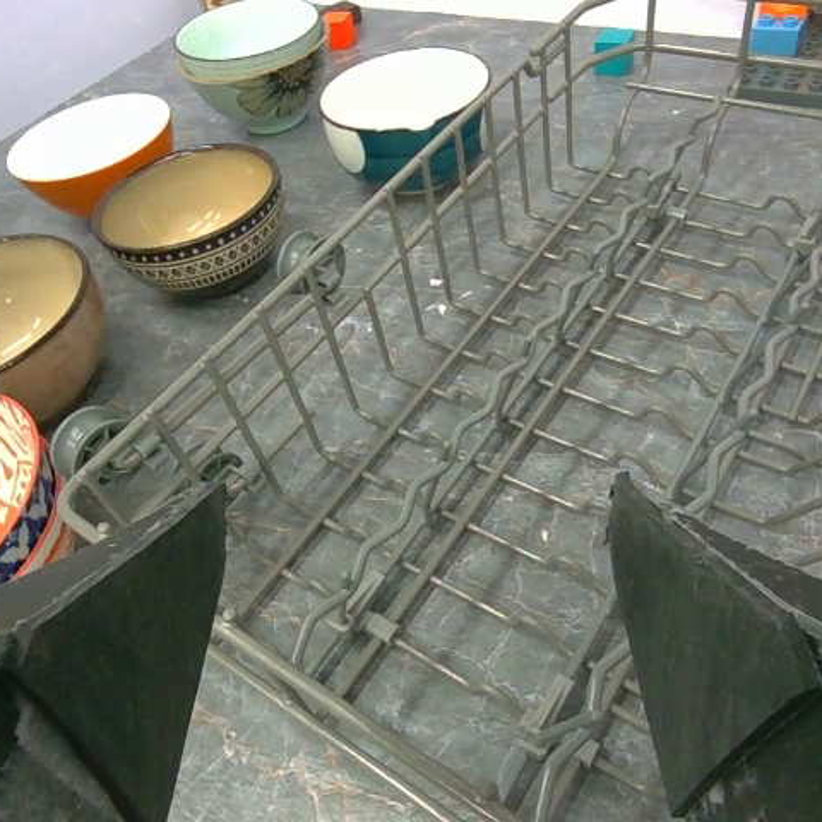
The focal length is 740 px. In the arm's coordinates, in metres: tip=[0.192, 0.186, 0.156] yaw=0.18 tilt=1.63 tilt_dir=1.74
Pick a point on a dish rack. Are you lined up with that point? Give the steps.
Dish rack: pixel (687, 303)
Going straight down, the gripper lands at: (490, 748)
Offset right in the image: about 0.117 m
Offset up in the image: about 0.215 m
Image right, in the arm's axes = (cos(yaw), sin(yaw)) = (cos(0.18), sin(0.18)) = (0.984, 0.179)
Image up, in the arm's axes = (-sin(yaw), cos(yaw)) = (-0.179, 0.984)
Move = offset right * image right + offset up * image up = 0.117 * (0.984, 0.179) + 0.215 * (-0.179, 0.984) = (0.077, 0.233) m
Target = tip + move = (0.192, 0.186) + (0.077, 0.233) = (0.269, 0.419) m
Length of the move = sqrt(0.077^2 + 0.233^2) = 0.245 m
Lined up (within 0.02 m)? 0.245 >= 0.02, so no
